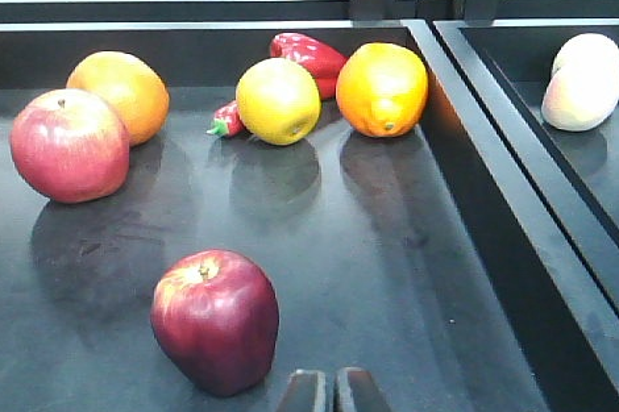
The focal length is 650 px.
the apple physical width ... 8.7 cm
distance from camera to the apple ... 35.7 cm
